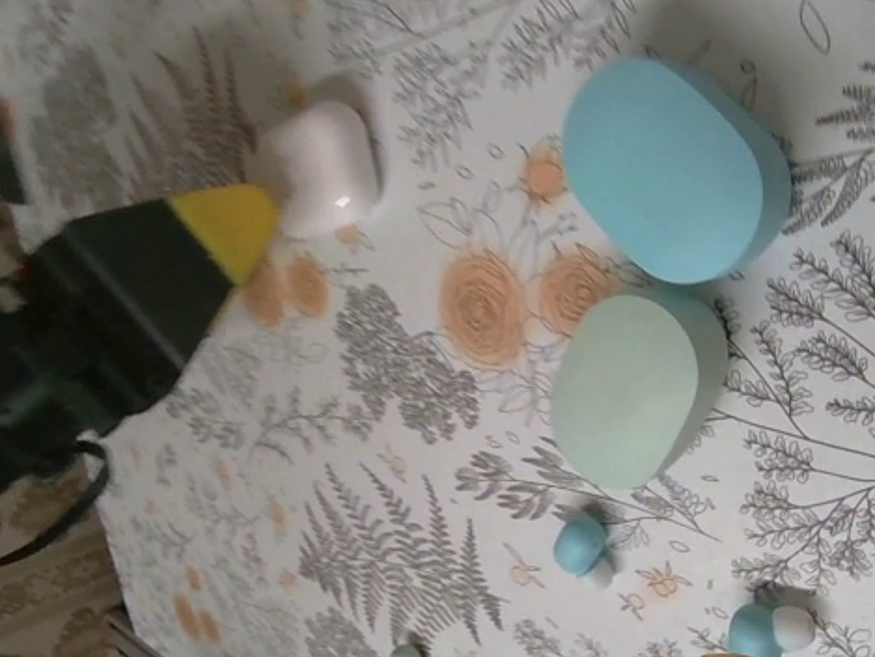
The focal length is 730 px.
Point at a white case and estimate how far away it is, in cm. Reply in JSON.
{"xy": [319, 168], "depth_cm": 26.5}
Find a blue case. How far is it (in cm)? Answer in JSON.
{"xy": [680, 163], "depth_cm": 16.8}
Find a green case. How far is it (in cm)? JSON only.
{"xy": [640, 387], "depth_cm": 19.3}
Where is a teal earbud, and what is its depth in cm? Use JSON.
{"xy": [581, 542], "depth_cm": 24.3}
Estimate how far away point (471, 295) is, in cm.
26.0
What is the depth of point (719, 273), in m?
0.171
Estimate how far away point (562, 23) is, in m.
0.206
